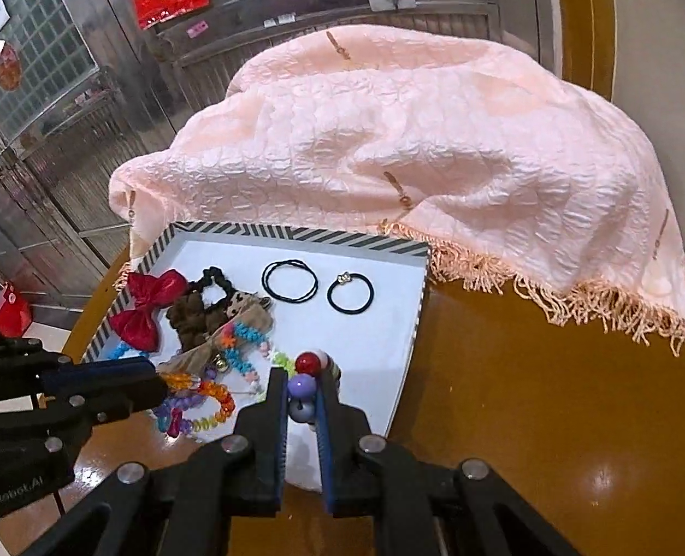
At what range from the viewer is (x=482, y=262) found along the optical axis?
32.3cm

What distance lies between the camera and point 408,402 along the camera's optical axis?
0.831ft

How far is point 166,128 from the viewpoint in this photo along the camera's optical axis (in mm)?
663

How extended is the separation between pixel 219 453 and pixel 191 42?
0.710m

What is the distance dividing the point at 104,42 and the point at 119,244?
0.812 m

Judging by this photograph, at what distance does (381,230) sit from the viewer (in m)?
0.367

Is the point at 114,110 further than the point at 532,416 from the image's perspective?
Yes

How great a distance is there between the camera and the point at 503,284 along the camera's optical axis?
1.008 ft

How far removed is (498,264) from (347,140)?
210 millimetres

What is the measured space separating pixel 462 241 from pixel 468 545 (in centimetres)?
31.9

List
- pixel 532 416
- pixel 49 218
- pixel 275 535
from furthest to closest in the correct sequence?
pixel 49 218 → pixel 532 416 → pixel 275 535

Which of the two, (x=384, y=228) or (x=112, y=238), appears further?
(x=112, y=238)

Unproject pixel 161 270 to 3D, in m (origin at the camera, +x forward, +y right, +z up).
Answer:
(0.389, -0.234, 0.011)

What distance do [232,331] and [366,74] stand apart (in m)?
0.361

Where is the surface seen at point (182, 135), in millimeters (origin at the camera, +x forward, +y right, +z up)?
(412, -223, 210)

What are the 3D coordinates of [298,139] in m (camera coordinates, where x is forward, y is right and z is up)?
(0.341, -0.044, 0.151)

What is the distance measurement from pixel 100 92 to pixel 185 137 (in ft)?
1.630

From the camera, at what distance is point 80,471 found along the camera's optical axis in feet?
0.766

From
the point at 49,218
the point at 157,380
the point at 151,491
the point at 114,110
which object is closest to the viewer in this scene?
the point at 151,491

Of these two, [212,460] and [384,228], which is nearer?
[212,460]

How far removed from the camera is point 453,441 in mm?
226

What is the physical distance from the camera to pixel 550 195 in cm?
24.6

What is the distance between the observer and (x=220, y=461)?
6.6cm
